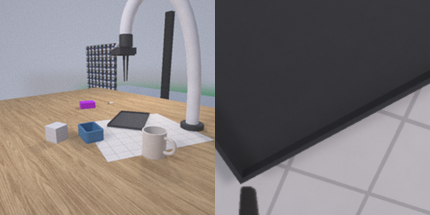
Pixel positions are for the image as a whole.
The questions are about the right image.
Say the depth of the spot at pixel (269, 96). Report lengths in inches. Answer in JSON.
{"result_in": 12.1}
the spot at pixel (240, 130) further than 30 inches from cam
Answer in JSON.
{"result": false}
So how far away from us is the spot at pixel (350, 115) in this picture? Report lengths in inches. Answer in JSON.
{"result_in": 12.3}
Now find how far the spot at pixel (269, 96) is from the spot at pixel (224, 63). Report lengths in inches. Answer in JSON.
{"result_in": 1.1}
